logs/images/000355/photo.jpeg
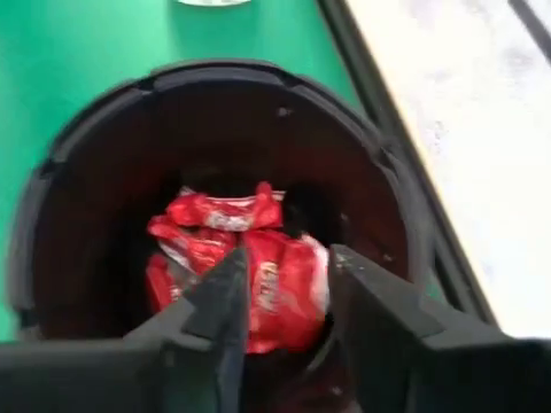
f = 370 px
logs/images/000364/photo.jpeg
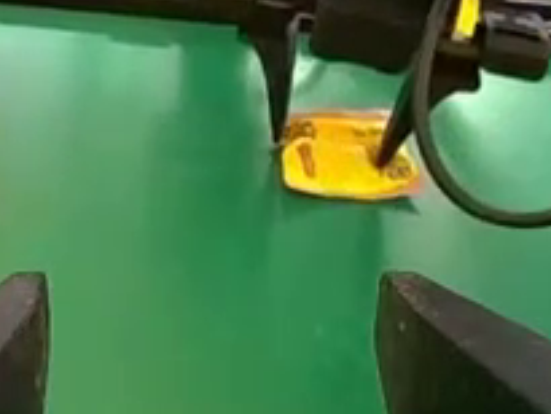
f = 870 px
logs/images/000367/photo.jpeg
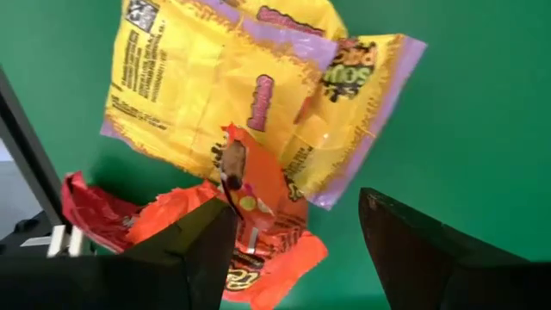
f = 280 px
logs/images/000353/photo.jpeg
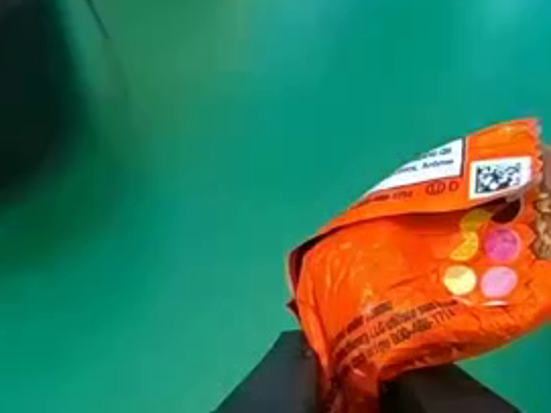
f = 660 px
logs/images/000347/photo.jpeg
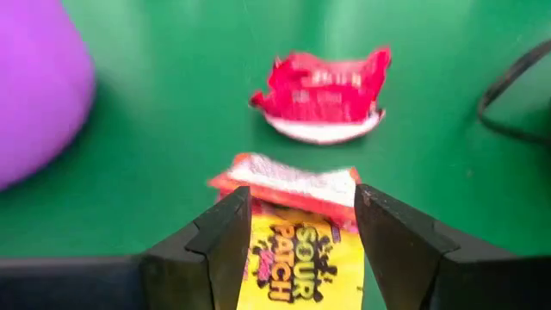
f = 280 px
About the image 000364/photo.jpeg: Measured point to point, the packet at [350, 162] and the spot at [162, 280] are 14.1 cm apart.
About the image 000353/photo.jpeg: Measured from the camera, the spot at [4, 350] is 31.8 cm away.
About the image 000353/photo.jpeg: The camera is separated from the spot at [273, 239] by 35.3 cm.
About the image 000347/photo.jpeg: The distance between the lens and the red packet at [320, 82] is 18.0 cm.
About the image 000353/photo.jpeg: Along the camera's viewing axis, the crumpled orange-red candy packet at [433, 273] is 9.2 cm out.
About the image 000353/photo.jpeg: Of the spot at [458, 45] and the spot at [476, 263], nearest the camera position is the spot at [476, 263].
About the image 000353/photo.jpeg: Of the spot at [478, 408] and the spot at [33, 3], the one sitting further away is the spot at [33, 3].
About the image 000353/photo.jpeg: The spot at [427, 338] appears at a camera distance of 8.6 cm.
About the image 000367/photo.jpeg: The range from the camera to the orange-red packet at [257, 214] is 9.8 cm.
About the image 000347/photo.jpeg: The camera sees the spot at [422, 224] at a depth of 7.1 cm.
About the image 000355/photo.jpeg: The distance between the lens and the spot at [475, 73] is 143.3 cm.
